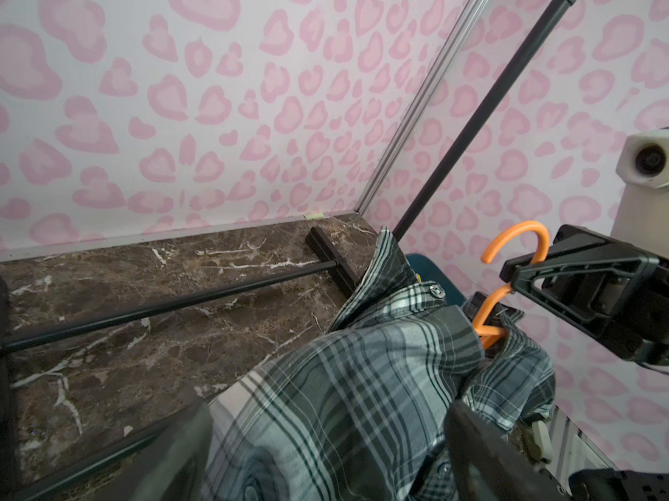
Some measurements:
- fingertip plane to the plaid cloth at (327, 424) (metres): 0.053
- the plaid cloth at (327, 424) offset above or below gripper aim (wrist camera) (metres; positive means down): +0.084
